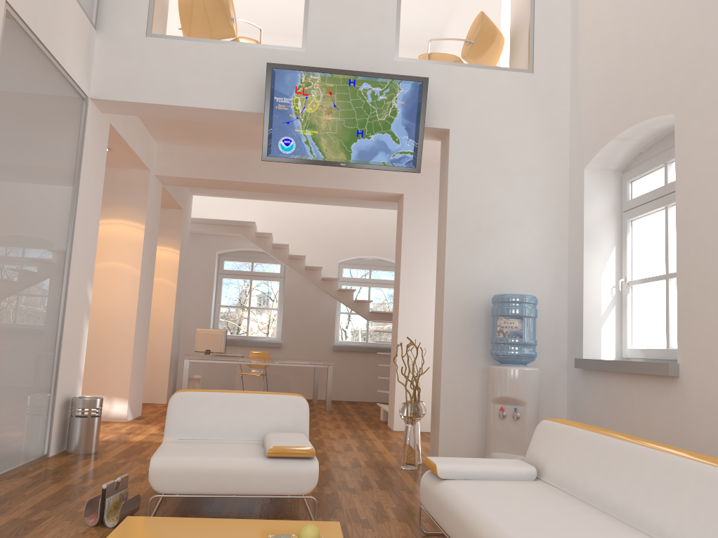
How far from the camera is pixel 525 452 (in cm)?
489

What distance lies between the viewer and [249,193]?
10.2 metres

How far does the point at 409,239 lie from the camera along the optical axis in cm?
798

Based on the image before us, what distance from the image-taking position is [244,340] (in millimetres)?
11842

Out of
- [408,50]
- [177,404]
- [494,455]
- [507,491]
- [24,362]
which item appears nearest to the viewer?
[507,491]

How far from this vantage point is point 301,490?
11.3 ft

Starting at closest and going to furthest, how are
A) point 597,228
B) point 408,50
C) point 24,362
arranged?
point 24,362
point 597,228
point 408,50

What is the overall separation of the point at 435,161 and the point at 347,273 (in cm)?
631

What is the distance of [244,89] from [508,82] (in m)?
2.40

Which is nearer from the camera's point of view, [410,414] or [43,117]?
[43,117]

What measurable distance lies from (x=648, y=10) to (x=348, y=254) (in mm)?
7892

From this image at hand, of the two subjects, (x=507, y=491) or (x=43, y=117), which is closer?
(x=507, y=491)

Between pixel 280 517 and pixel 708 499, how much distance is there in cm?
230

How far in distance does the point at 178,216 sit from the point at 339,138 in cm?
512

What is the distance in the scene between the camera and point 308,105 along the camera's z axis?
5.33 m

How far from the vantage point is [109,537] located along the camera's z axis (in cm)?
260

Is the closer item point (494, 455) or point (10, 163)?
point (10, 163)

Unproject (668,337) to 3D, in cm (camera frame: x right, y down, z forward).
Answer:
(227, 50, 457)

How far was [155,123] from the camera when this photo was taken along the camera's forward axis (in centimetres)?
708

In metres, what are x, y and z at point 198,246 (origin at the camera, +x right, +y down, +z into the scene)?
(-2.99, -0.43, 11.62)

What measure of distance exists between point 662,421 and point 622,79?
258cm

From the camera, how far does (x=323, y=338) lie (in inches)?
458

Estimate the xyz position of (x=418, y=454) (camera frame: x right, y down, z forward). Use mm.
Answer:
(523, 1638, 5491)
